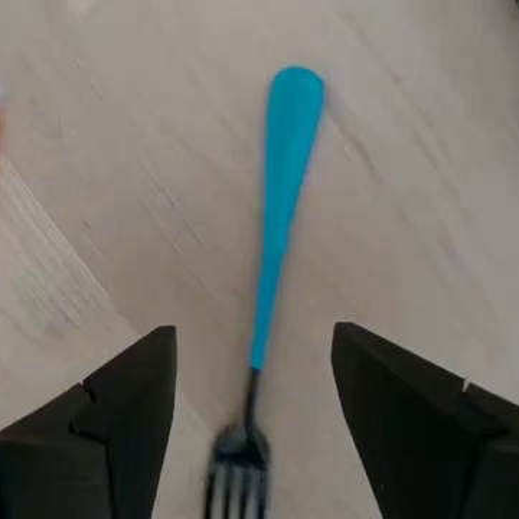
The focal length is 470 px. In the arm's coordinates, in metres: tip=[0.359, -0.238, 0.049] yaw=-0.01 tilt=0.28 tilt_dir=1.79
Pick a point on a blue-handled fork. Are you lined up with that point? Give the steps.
Blue-handled fork: pixel (271, 294)
Spot straight below the gripper: (248, 305)
Offset right in the image: about 0.007 m
Offset up in the image: about 0.004 m
Image right, in the arm's axes = (cos(yaw), sin(yaw)) = (cos(-0.01), sin(-0.01)) = (1.000, -0.010)
Image up, in the arm's axes = (-sin(yaw), cos(yaw)) = (0.010, 1.000)
Move = offset right * image right + offset up * image up = 0.007 * (1.000, -0.010) + 0.004 * (0.010, 1.000) = (0.007, 0.004) m
New position = tip + move = (0.359, -0.238) + (0.007, 0.004) = (0.366, -0.234) m
Distance to move = sqrt(0.007^2 + 0.004^2) = 0.008 m
Lined up (within 0.02 m)? 0.008 < 0.02, so yes
